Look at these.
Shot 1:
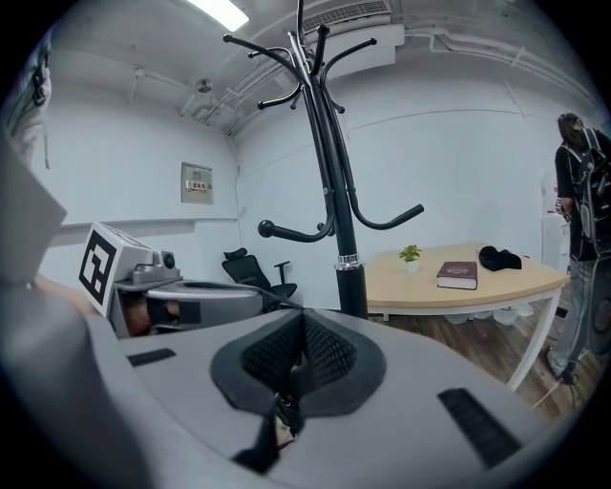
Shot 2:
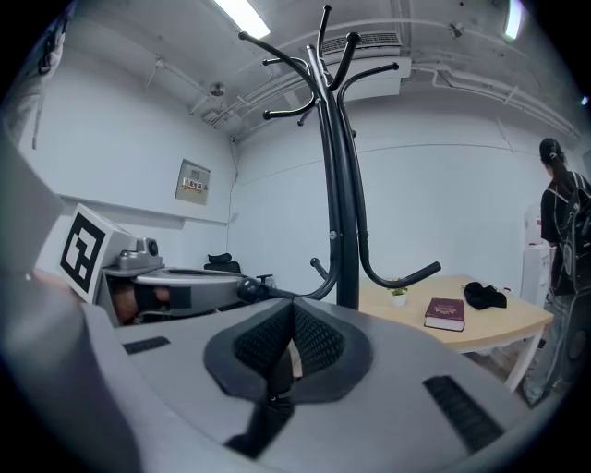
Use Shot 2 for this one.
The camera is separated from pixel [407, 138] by four feet.
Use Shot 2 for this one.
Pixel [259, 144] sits seven feet from the camera.
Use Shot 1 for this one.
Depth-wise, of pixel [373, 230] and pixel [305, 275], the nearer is pixel [373, 230].
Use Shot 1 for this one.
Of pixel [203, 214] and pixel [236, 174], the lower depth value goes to pixel [203, 214].
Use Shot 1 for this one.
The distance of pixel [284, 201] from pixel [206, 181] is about four feet.
